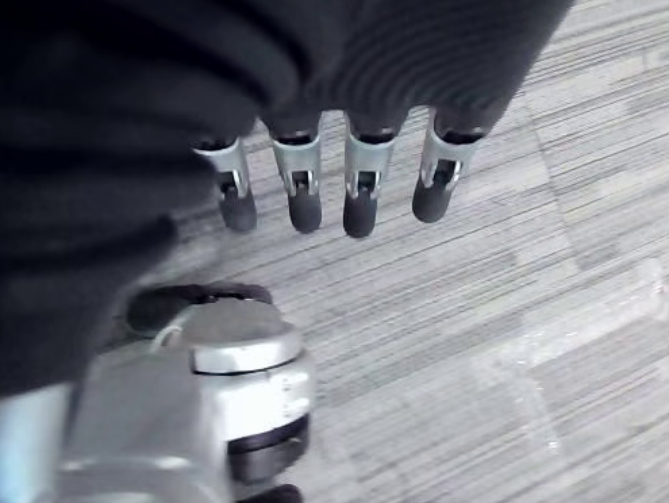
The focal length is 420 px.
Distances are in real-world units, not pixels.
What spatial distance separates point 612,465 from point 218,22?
873mm

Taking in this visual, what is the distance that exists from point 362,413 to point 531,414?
271mm

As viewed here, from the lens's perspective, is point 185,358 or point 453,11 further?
point 185,358

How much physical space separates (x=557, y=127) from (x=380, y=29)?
2.412 ft

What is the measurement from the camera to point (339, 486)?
23.40 inches

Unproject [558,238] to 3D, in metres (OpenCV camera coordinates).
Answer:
(0.349, -0.019, 0.695)

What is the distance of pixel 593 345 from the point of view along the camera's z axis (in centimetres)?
70.1

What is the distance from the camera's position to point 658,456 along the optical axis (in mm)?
721

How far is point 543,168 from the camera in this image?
2.280ft

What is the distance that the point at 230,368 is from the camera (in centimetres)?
27.6

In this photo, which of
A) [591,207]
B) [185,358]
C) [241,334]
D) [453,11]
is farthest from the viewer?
[591,207]

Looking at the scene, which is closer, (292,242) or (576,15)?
(292,242)

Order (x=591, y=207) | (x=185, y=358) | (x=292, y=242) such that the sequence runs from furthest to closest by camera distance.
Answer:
1. (x=591, y=207)
2. (x=292, y=242)
3. (x=185, y=358)

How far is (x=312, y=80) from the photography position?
80mm

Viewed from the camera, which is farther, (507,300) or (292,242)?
(507,300)

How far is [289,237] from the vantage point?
1.924ft

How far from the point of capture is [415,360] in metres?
0.629

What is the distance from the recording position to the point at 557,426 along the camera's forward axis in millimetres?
679

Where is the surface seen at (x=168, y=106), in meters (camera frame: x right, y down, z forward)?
(-0.027, -0.023, 0.068)

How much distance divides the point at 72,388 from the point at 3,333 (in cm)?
3.1

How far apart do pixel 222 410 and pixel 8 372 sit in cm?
17.7

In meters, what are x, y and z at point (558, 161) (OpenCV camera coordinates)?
(0.350, -0.140, 0.702)

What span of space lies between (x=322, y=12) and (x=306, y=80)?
13 mm
